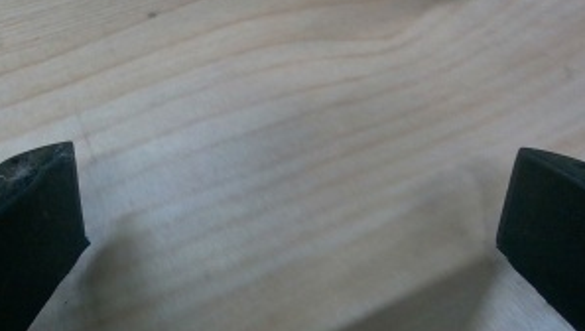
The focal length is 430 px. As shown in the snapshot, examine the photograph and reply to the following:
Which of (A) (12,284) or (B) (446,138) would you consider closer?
(A) (12,284)

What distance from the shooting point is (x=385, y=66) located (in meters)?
0.125

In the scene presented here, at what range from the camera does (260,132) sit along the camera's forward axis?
0.372ft

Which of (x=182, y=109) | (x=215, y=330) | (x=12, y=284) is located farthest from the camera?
(x=182, y=109)

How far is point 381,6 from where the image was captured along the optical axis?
0.438 ft

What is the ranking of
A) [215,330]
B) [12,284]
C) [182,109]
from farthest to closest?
1. [182,109]
2. [215,330]
3. [12,284]

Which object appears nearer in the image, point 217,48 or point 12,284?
point 12,284

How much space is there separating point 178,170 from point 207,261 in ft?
0.080

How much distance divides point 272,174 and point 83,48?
6.9 centimetres

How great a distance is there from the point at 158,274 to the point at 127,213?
0.017m

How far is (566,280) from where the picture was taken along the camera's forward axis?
0.255 ft

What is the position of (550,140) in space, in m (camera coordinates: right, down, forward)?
(0.067, -0.007, 0.118)

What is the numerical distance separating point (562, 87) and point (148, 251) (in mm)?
120

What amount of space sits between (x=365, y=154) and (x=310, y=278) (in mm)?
35

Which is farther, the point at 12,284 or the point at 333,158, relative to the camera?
the point at 333,158

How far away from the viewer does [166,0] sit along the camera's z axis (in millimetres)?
130

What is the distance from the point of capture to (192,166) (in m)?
0.108

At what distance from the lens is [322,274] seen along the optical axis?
3.96 inches

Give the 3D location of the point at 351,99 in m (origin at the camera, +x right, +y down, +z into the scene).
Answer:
(0.016, -0.018, 0.120)

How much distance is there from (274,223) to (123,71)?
0.062 m

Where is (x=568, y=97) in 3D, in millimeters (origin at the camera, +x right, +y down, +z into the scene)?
(75, -19, 124)

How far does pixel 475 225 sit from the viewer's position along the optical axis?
10.8cm

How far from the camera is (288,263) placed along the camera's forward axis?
101 mm
